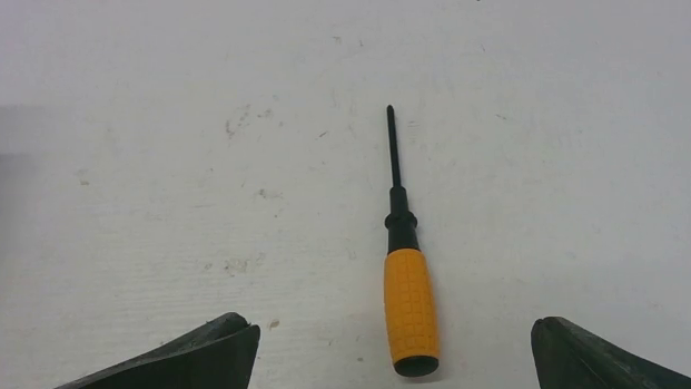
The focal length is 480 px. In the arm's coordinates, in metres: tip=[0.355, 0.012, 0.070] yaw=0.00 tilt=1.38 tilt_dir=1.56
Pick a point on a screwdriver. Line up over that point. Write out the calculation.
Screwdriver: at (411, 331)
Going straight down, the gripper lands at: (387, 385)
Error right in the picture ~ 0.009 m
Error up in the picture ~ 0.016 m
Picture right, in the arm's axes = (cos(yaw), sin(yaw)) = (cos(0.00), sin(0.00)) = (1.000, 0.000)
Picture up, in the arm's axes = (-sin(yaw), cos(yaw)) = (0.000, 1.000)
Move = error right * picture right + error up * picture up = 0.009 * (1.000, 0.000) + 0.016 * (0.000, 1.000) = (0.009, 0.016) m
Target = tip + move = (0.355, 0.012) + (0.009, 0.016) = (0.364, 0.028) m
Distance to move = sqrt(0.009**2 + 0.016**2) = 0.018 m
Lined up already (within 0.02 m)? 0.018 < 0.02, so yes
